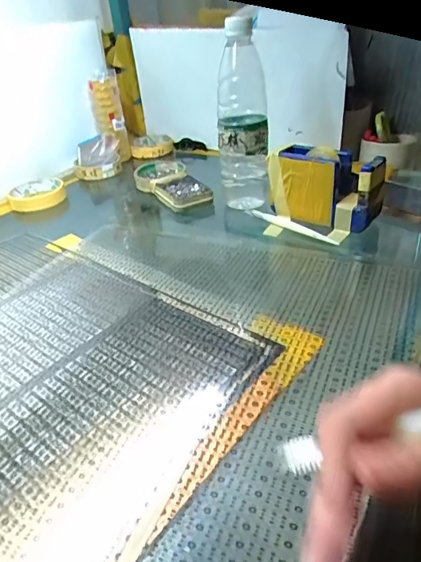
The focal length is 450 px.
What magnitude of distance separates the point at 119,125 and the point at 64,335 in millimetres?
561

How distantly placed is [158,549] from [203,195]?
1.623 feet

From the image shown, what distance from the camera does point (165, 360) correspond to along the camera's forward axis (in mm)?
362

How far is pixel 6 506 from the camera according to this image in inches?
10.56

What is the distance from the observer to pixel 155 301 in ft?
1.441

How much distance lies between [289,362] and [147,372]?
0.367ft

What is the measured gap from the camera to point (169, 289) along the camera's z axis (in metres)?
0.456

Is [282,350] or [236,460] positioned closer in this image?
[236,460]

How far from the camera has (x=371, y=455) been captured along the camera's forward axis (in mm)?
175

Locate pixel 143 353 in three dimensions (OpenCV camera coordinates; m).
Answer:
(-0.056, 0.060, 0.374)

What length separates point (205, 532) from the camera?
249mm

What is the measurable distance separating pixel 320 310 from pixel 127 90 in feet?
2.326

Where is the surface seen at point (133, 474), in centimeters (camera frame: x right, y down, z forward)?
(-4.8, 12.1, 28.0)

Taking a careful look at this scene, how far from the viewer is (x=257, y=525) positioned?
0.820 ft

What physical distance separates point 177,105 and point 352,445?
3.032 feet

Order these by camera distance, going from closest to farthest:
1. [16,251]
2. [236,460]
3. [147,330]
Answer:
[236,460] → [147,330] → [16,251]

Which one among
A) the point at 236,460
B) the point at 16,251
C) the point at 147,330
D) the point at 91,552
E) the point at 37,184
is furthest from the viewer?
the point at 37,184

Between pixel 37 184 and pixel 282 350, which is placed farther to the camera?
pixel 37 184

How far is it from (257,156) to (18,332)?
355 mm

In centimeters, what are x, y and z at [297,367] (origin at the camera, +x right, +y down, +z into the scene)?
(6.6, 6.6, 34.3)

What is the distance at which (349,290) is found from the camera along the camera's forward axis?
17.05 inches

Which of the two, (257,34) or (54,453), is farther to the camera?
(257,34)

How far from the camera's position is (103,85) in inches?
31.75
